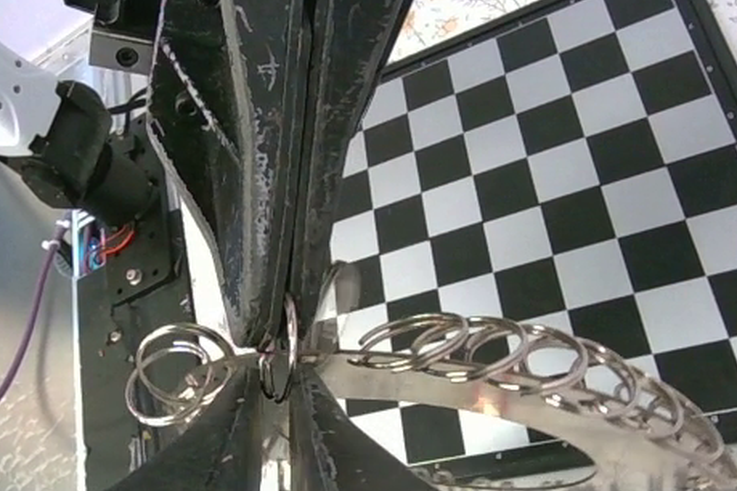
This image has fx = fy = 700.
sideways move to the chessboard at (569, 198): Right: 6.9 in
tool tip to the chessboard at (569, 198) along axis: 9.0 in
